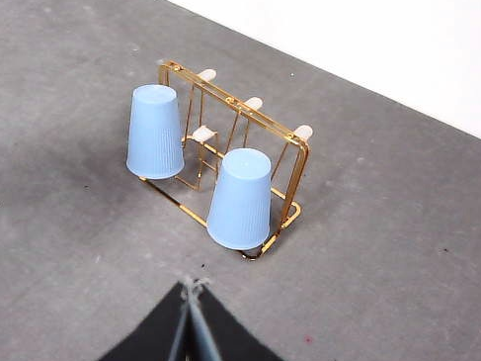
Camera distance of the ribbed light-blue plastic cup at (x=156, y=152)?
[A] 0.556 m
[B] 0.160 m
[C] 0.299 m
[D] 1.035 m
[A]
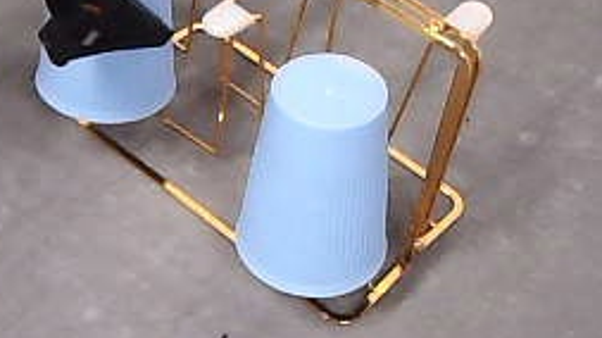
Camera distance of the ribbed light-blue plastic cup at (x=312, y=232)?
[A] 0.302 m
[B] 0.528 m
[B]
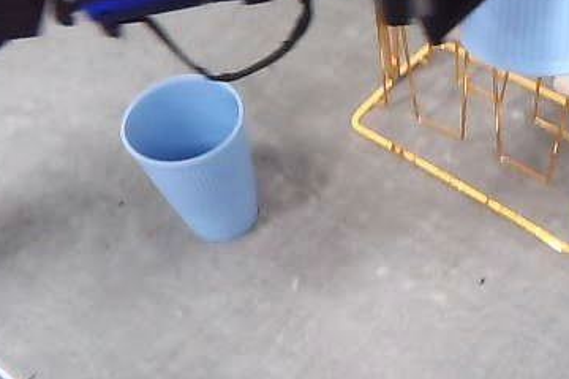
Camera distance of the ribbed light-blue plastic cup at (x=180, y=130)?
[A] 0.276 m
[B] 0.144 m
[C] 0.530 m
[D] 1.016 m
[C]
